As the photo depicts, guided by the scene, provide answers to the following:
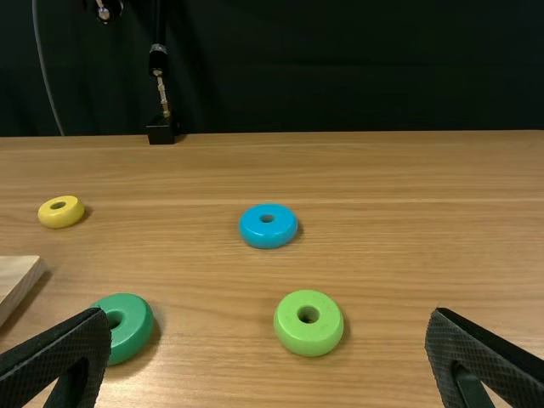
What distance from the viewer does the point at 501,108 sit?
0.645 meters

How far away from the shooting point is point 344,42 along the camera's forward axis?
612mm

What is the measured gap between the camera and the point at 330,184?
452 millimetres

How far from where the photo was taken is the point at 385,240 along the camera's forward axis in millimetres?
350

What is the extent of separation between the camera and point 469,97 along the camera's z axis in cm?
64.0

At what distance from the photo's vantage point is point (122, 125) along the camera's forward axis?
0.720 metres

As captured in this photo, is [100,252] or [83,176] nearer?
[100,252]

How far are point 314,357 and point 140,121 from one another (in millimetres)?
634

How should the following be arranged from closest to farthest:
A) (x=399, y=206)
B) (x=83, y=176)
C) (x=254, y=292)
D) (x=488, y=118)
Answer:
(x=254, y=292) < (x=399, y=206) < (x=83, y=176) < (x=488, y=118)

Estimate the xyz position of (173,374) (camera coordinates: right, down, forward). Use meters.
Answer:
(-0.067, 0.122, 0.237)

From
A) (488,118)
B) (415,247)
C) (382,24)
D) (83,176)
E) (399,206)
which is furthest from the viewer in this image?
(488,118)

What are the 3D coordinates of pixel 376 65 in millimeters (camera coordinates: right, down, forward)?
(209, -269, 626)

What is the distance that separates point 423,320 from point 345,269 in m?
0.079

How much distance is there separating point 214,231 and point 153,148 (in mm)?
276

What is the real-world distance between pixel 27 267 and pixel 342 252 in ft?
0.997

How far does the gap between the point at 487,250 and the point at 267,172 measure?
11.26 inches

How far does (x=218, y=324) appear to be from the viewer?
0.271m

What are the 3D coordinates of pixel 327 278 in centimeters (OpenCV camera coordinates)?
(5.7, 6.8, 31.0)

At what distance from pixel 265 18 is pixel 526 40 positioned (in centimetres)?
46.8

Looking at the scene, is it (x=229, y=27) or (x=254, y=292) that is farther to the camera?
(x=229, y=27)

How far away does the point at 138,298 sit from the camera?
0.887 feet

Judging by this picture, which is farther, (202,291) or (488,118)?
(488,118)

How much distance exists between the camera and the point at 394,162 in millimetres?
496
